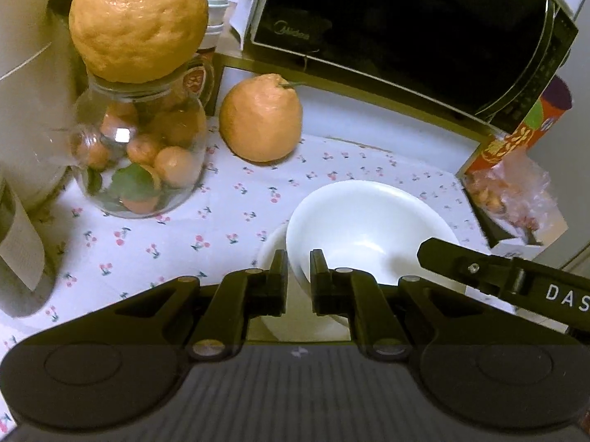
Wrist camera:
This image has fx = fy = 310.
* **breadth of the large orange:** 0.092m
* **the large orange z-depth:** 0.300m
* **the white bowl depth:** 0.217m
* **the microwave depth value:** 0.276m
